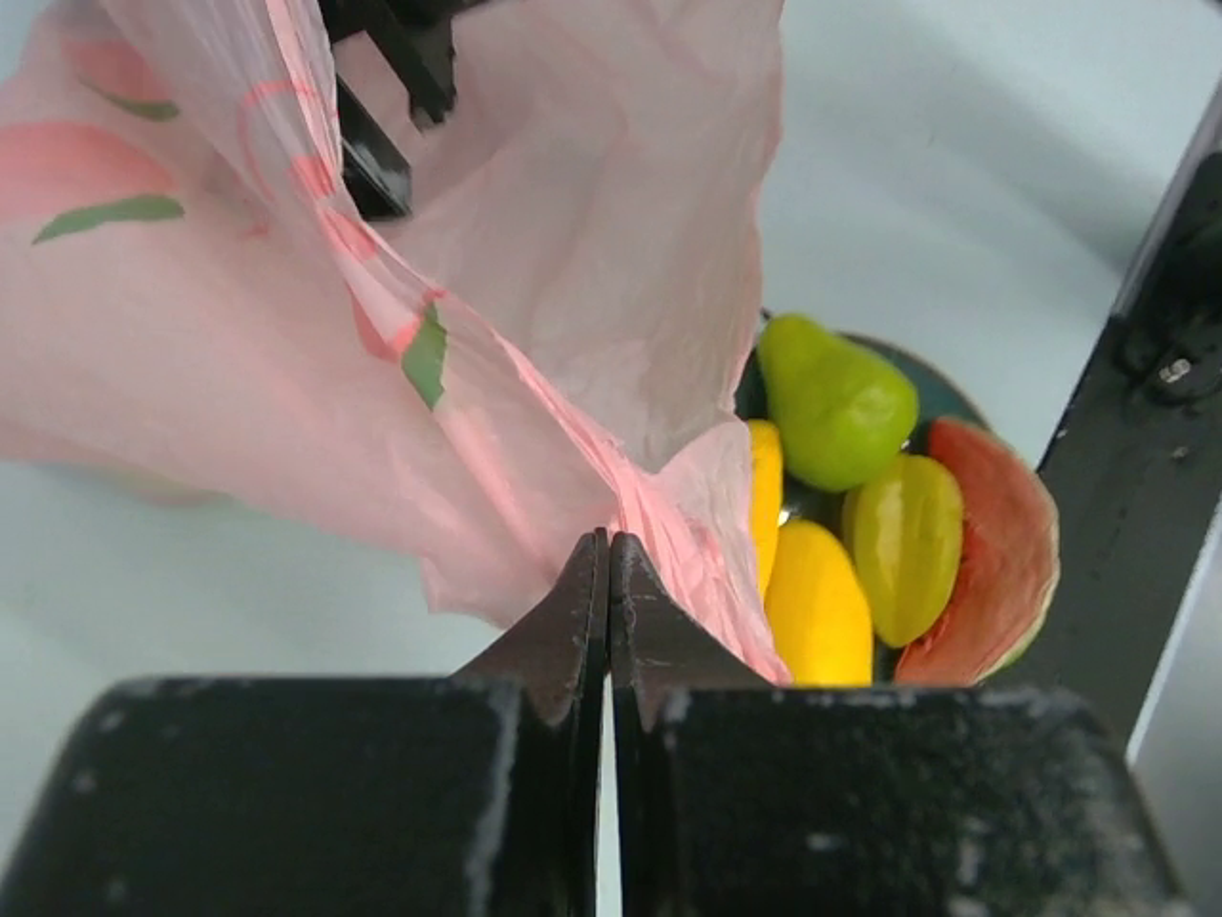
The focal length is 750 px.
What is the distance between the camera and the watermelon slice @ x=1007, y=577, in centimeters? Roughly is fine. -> ~36 cm
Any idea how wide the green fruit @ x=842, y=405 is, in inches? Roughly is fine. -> ~3 in
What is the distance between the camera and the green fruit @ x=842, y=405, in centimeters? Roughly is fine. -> ~35 cm
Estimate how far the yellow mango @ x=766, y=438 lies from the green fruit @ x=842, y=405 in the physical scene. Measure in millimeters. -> ~38 mm
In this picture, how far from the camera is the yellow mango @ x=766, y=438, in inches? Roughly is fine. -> ~14 in
